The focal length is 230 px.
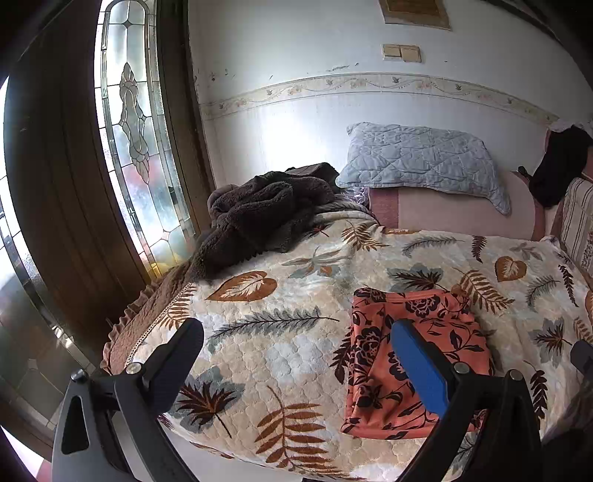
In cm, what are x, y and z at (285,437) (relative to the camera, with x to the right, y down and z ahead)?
(-1.3, 24.9, 23.6)

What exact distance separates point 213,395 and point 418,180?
75.8cm

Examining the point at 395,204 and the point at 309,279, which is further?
the point at 395,204

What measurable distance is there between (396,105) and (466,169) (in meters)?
0.455

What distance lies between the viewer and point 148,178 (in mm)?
804

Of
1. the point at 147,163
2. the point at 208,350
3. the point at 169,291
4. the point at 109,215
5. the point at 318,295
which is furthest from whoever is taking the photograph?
the point at 147,163

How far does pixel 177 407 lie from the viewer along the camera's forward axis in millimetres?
276

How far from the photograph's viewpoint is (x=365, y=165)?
0.660 metres

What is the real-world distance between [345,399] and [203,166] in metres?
1.223

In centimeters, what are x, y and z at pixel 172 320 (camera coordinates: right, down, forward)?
(-27.0, 14.3, 43.3)

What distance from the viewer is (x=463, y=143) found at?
604 mm

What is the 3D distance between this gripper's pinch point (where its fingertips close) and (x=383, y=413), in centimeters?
18.6

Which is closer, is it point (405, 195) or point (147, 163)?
point (405, 195)

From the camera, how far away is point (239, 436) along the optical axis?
9.54 inches

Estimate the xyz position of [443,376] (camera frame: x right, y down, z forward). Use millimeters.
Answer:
(54, 44, 61)

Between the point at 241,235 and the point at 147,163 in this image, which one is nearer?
the point at 241,235

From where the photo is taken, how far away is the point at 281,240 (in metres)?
0.646

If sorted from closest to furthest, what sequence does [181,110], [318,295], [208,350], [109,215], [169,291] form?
1. [208,350]
2. [318,295]
3. [169,291]
4. [109,215]
5. [181,110]

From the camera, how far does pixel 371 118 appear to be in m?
0.835

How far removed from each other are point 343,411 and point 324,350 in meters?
0.113

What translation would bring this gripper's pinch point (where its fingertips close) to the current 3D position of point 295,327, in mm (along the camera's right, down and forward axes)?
(0, 98, 272)

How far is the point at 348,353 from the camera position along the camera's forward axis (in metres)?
0.342

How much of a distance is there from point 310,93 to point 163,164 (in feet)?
2.475

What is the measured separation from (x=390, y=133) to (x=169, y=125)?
3.228ft

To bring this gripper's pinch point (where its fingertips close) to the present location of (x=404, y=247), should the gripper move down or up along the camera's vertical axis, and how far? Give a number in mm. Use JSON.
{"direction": "up", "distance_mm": 57}

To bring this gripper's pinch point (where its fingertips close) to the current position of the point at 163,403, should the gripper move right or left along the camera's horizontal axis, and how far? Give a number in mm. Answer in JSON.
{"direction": "left", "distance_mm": 51}

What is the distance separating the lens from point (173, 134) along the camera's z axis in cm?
87.3
